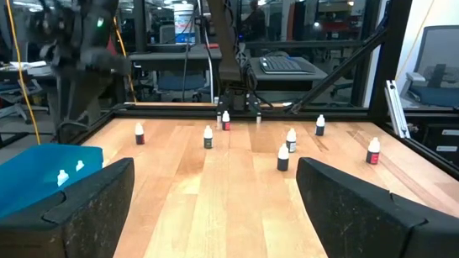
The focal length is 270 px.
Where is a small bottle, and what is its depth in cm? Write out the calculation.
Location: (373, 150)
Endpoints: (371, 163), (376, 137)
Size in pixels = √((376 − 371)² + (163 − 137)²) = 26 px
Actual size ≈ 4.9 cm
Distance = focal length × actual size ÷ size in pixels = 270 × 4.9 ÷ 26 = 50.9 cm
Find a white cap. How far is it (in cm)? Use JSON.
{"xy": [284, 150], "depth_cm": 49.6}
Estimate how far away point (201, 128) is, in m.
0.700
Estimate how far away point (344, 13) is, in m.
2.731
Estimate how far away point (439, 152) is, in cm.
57.7
